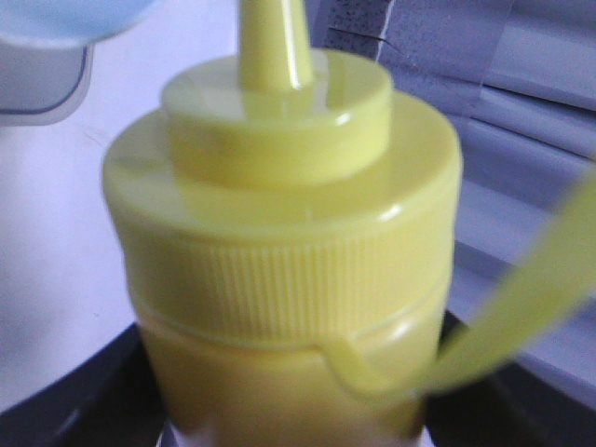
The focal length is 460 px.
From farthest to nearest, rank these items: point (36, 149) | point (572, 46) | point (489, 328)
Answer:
1. point (572, 46)
2. point (36, 149)
3. point (489, 328)

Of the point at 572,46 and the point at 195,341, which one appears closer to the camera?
the point at 195,341

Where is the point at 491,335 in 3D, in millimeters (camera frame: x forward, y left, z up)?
(85, -36, -23)

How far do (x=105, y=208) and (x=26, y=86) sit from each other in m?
0.092

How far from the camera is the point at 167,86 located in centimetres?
7.7

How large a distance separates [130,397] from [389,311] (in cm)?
5.1

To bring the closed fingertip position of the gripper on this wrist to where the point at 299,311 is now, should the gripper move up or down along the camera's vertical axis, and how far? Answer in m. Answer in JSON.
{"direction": "up", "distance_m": 0.018}

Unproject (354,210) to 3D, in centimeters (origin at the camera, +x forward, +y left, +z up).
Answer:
(6.4, -0.8, 0.0)

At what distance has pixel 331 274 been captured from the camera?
6.4 cm

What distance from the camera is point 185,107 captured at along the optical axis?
70 millimetres

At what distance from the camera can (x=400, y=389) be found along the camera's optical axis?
7.6cm

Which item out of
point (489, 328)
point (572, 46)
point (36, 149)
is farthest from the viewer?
point (572, 46)

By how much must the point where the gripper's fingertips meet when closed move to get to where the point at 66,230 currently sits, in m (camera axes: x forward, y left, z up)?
(0.111, 0.116, 0.023)

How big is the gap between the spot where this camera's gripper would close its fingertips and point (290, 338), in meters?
0.051

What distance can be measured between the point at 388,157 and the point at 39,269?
0.205 m

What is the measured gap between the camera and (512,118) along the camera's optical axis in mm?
826

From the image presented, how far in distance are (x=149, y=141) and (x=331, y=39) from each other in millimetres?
252

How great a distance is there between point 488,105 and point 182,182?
34.48 inches

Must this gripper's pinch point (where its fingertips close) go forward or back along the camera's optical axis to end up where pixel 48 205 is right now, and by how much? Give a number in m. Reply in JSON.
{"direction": "forward", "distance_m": 0.098}

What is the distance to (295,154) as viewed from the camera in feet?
0.218

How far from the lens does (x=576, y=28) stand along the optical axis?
2.564 feet

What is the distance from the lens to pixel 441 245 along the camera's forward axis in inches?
2.98

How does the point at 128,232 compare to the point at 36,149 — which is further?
the point at 36,149

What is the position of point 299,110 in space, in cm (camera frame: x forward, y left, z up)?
(6.8, -0.1, 1.5)

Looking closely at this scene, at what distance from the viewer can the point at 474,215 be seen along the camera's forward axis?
2.963 feet

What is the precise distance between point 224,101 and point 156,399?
6.4 cm
